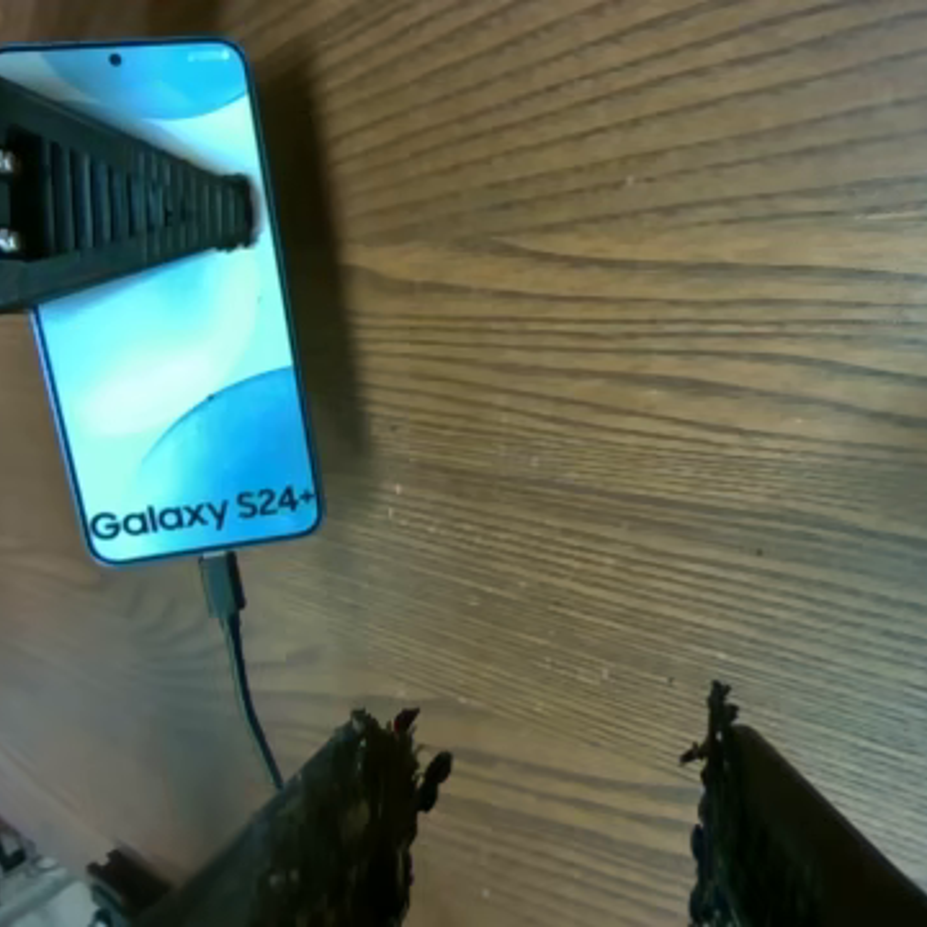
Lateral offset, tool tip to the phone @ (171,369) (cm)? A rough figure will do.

Looks like 12 cm left.

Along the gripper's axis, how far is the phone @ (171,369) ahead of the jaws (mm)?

174 mm or so.

